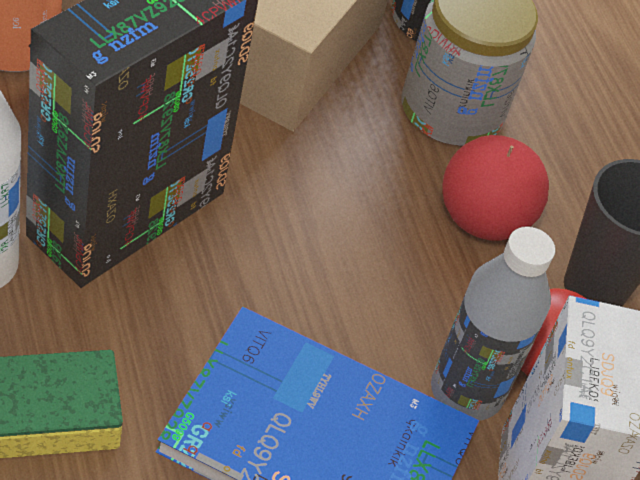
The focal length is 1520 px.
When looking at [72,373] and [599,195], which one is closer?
[72,373]

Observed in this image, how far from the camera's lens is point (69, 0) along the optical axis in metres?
1.253

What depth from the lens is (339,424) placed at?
1043 mm

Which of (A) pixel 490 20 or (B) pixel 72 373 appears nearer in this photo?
(B) pixel 72 373

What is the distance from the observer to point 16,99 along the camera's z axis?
1.197 metres

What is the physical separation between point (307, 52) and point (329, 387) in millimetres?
263

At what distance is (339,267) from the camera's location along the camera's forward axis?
1.148 m

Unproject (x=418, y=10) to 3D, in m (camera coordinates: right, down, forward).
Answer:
(0.083, -0.193, 1.281)

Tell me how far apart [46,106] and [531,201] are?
0.373 metres

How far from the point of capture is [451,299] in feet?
3.762

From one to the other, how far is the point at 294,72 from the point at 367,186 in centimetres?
10.7

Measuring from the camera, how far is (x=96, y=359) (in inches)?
40.24

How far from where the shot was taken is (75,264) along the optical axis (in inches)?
42.60

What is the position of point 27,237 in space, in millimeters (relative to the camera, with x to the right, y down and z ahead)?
(-214, -2, 1117)

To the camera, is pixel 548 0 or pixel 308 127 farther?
pixel 548 0

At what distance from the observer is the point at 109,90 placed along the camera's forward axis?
0.948 m

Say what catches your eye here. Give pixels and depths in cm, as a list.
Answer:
- cup [607, 241]: 109.0 cm
- bottle [495, 326]: 99.5 cm

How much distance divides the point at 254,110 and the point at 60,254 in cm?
22.4
